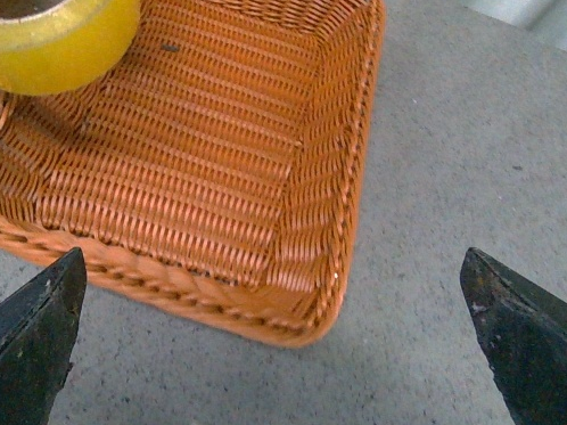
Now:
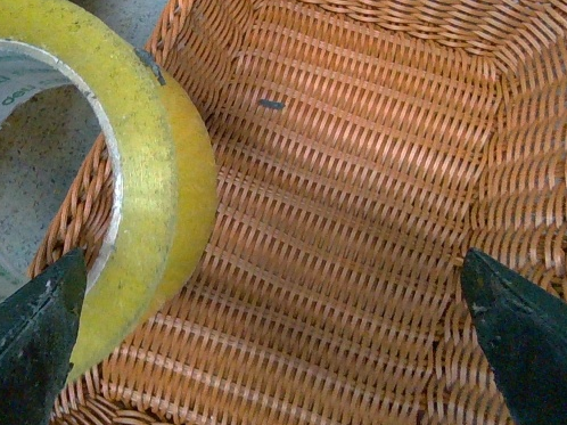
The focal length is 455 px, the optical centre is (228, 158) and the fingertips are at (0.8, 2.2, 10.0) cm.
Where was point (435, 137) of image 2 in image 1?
[279, 73]
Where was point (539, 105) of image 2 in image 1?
[339, 54]
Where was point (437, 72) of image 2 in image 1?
[280, 39]
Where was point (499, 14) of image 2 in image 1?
[315, 4]
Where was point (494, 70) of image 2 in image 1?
[316, 42]
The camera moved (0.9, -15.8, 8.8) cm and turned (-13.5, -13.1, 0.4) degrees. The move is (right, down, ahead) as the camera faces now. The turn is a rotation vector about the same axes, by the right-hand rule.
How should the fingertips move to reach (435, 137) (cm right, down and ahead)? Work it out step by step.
Match in image 1: (279, 73)
Lens distortion: small
Without the rotation = (279, 73) rotated by (13.5, 13.1, -0.4) degrees = (397, -55)
Shift in y = -55 - 137 = -192 px
Pixels from centre = -55 - 158 = -213 px
Depth = (focal length * move down - pixels from centre * move ahead) / shift = (455 * (-15.8) - (-213) * 8.8) / (-192) = (-7189 - (-1874.4)) / (-192) = -5314.6 / (-192) = 27.7 cm
Right of the camera = (x - centre x) * depth / focal length = (435 - 228) * 27.7 / 455 = 12.6 cm
Down from the camera = (y - centre y) * depth / focal length = (137 - 158) * 27.7 / 455 = -1.3 cm
Offset = (right, down, depth) - fingertips = (12.6, -1.3, 27.7) - (0.8, 2.2, 10.0) = (11.8, -3.5, 17.7) cm
If I closed now, would that point be between the fingertips? no
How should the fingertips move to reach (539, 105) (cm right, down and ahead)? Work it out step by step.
Match in image 1: (339, 54)
Lens distortion: small
Without the rotation = (339, 54) rotated by (13.5, 13.1, -0.4) degrees = (474, -86)
Shift in y = -86 - 105 = -191 px
Pixels from centre = -86 - 158 = -244 px
Depth = (focal length * move down - pixels from centre * move ahead) / shift = (455 * (-15.8) - (-244) * 8.8) / (-191) = (-7189 - (-2147.2)) / (-191) = -5041.8 / (-191) = 26.4 cm
Right of the camera ≈ 18.3 cm
Down from the camera ≈ -3.1 cm
Offset = (right, down, depth) - fingertips = (18.3, -3.1, 26.4) - (0.8, 2.2, 10.0) = (17.5, -5.3, 16.4) cm
If I closed now, would that point be between the fingertips? no
